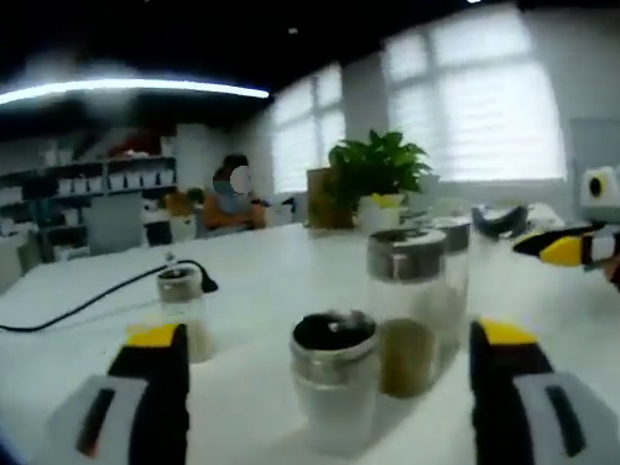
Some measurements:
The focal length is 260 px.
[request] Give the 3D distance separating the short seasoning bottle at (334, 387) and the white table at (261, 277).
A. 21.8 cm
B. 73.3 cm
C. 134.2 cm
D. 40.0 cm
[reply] D. 40.0 cm
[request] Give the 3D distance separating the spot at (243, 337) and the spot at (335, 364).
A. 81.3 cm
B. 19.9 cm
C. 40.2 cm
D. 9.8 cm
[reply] B. 19.9 cm
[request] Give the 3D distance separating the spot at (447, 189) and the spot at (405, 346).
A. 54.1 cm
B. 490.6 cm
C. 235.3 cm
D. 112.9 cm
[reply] C. 235.3 cm
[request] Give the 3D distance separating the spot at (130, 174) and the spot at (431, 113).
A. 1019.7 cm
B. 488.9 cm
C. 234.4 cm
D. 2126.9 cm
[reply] B. 488.9 cm
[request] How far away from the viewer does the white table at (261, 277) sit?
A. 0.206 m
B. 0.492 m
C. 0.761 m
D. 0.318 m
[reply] B. 0.492 m
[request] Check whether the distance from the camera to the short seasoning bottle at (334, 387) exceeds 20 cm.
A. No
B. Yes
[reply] A. No
